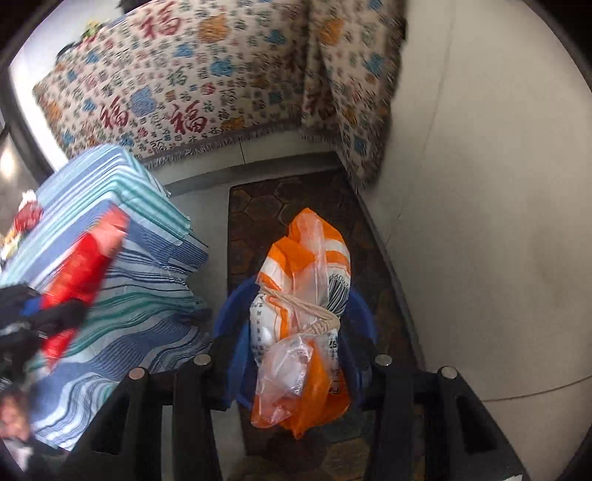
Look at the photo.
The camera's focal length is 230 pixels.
Q: What's the depth to the surface at 158,128 (m)? Leave out the unit.
A: 0.525
Q: Check which of the surface at 436,266 and the surface at 323,347 is farther from the camera.
A: surface at 436,266
Q: how far away is the surface at 172,285 from the camera in this shot
(in m) Leave out the unit.
A: 0.347
Q: What's the depth of the surface at 467,303 in this frame (m)? Leave out the unit.
A: 0.255
Q: More than 0.05 m between the camera and the surface at 372,406? True or false?
A: True.
Q: Estimate the camera's range to the surface at 277,346. (in m) Leave out the unit.
A: 0.094
Q: How far are the surface at 323,347 and the surface at 172,285 from each other (m)? Leave out the unit.
A: 0.332
